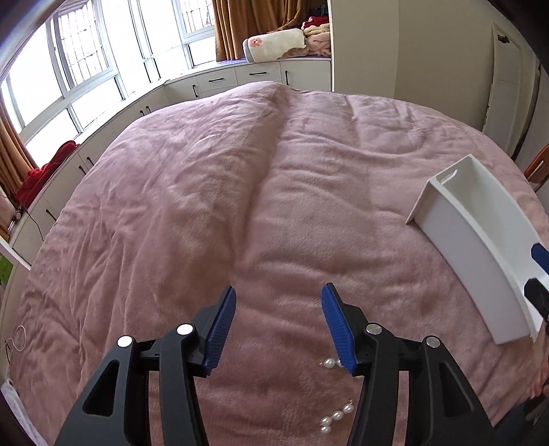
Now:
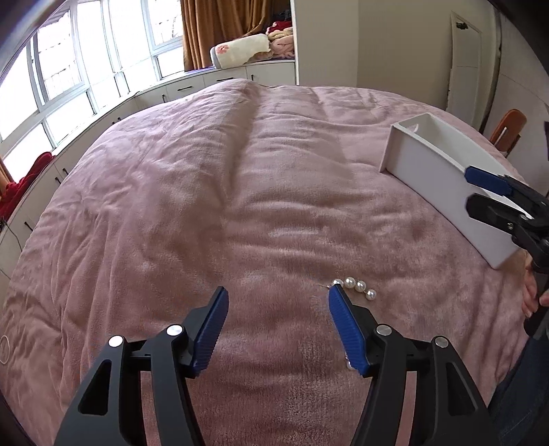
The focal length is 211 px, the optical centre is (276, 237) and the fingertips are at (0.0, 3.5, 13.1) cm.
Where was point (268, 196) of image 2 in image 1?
[279, 256]
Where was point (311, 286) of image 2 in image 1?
[305, 361]
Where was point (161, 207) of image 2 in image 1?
[170, 256]
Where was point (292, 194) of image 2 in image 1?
[305, 256]
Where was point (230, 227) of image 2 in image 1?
[237, 285]
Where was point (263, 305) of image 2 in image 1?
[258, 373]
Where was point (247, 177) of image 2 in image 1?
[260, 226]
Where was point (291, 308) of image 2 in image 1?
[282, 380]
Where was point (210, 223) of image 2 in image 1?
[219, 278]
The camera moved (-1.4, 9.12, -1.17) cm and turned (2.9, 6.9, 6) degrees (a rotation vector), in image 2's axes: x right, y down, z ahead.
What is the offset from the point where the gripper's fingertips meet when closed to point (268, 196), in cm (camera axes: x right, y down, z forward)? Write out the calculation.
In image 1: (279, 256)
Lens distortion: small
Corrected for the turn = (279, 256) rotated by (-2.9, -6.9, -6) degrees = (256, 268)
Disparity in y = 268 − 196 = 72 px
Pixels from centre = 268 − 237 = 31 px
Depth = (focal length × move down − pixels from centre × move ahead) ÷ disparity = (211 × 9.12 − 31 × (-1.17)) ÷ 72 = (1924.32 − (-36.27)) ÷ 72 = 1960.59 ÷ 72 = 27.2 cm
Right of the camera = (x − centre x) × depth ÷ focal length = (268 − 276) × 27.2 ÷ 211 = -1.0 cm
Down from the camera = (y − centre y) × depth ÷ focal length = (196 − 237) × 27.2 ÷ 211 = -5.3 cm
Offset = (right, down, depth) − fingertips = (-1.0, -5.3, 27.2) − (0.0, 3.5, 13.1) = (-1.0, -8.8, 14.1) cm
If I closed now, would that point be between the fingertips? no
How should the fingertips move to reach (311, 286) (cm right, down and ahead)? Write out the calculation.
In image 1: (305, 361)
Lens distortion: too large to triangulate
Estimated depth ≈ 20.4 cm
Right of the camera ≈ 3.5 cm
Down from the camera ≈ 4.9 cm
Offset = (right, down, depth) − fingertips = (3.5, 4.9, 20.4) − (0.0, 3.5, 13.1) = (3.5, 1.4, 7.3) cm
If I closed now, would that point be between the fingertips? no
